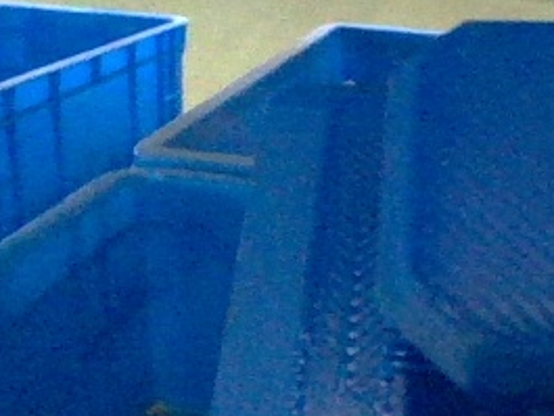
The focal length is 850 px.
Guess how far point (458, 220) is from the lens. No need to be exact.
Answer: 7 centimeters
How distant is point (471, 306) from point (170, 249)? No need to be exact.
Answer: 45 centimeters
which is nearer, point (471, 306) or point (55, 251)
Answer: point (471, 306)
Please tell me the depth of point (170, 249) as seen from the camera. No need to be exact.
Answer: 51 centimeters
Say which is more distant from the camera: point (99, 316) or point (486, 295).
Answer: point (99, 316)
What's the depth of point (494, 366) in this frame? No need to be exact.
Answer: 6 centimeters
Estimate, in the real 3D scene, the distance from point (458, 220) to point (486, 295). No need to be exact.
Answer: 1 centimeter
